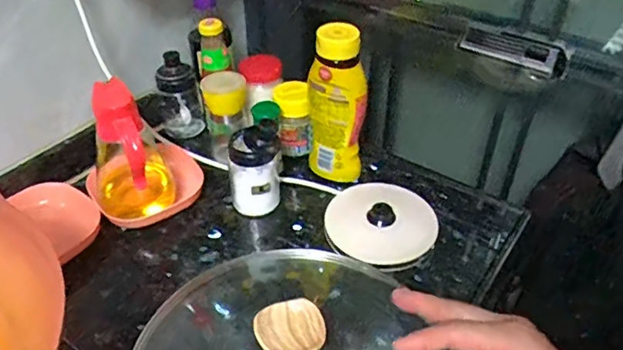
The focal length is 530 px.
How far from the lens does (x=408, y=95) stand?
3.313 ft

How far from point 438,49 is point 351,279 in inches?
16.25

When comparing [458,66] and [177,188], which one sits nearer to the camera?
[177,188]

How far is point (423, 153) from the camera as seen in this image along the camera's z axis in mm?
1154

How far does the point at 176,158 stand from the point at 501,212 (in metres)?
0.464

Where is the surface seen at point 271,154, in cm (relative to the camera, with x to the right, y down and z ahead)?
(-4.9, -2.5, 66.0)

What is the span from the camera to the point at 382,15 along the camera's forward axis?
0.842 m

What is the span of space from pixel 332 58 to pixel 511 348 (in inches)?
16.19

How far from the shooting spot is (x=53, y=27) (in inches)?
25.65

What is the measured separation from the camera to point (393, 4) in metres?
0.810

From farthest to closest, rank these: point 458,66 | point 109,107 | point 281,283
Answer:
point 458,66
point 281,283
point 109,107

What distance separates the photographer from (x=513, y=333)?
338 mm

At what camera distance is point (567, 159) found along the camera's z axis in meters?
0.749

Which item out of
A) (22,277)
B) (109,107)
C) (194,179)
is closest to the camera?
(22,277)

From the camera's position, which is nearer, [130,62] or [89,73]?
[89,73]

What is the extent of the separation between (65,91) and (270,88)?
27.3 centimetres

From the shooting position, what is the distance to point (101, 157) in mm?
643

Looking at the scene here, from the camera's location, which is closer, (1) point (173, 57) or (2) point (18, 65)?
(2) point (18, 65)

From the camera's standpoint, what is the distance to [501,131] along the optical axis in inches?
34.26

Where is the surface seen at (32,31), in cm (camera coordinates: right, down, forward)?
(-33.6, -17.4, 64.1)

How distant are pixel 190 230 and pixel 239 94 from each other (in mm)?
193

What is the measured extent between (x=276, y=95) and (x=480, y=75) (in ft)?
1.044

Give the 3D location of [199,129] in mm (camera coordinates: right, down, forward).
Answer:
(-182, -73, 864)
